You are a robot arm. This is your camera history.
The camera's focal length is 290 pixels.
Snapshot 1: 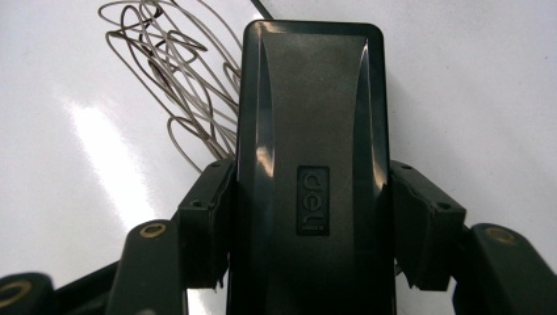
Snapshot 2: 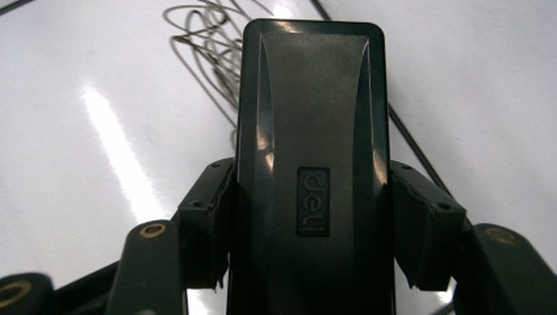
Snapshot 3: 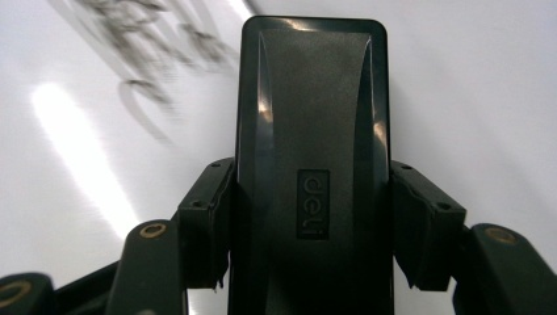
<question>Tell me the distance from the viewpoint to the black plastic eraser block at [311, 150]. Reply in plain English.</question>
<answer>The depth of the black plastic eraser block at [311, 150] is 8.0 centimetres.</answer>
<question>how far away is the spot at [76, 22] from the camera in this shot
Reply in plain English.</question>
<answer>The depth of the spot at [76, 22] is 11.9 centimetres.</answer>
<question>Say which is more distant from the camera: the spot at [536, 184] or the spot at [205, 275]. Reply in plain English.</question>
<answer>Given the spot at [536, 184] and the spot at [205, 275], the farther one from the lens is the spot at [536, 184].</answer>
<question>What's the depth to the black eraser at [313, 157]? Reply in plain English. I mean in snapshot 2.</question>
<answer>The range from the camera to the black eraser at [313, 157] is 8.0 centimetres.</answer>
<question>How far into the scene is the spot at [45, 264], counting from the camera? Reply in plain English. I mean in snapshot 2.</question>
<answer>Relative to the camera, the spot at [45, 264] sits at a depth of 11.1 centimetres.</answer>
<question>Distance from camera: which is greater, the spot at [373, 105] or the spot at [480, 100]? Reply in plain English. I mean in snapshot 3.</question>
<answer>Measured from the camera, the farther of the spot at [373, 105] and the spot at [480, 100] is the spot at [480, 100].</answer>
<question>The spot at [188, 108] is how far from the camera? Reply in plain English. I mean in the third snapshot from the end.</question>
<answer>Looking through the camera, the spot at [188, 108] is about 12.4 centimetres away.</answer>
